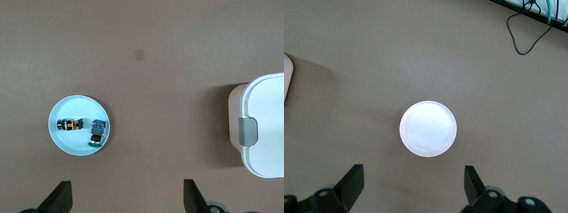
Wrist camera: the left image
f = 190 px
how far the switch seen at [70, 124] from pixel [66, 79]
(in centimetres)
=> approx. 13.5 cm
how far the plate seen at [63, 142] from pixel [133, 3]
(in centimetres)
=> approx. 45.3 cm
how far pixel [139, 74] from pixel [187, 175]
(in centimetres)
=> approx. 34.3 cm
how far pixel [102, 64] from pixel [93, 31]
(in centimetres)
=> approx. 9.5 cm
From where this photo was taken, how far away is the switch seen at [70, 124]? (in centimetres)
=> approx. 53.9 cm
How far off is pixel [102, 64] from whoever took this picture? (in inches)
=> approx. 21.8 in
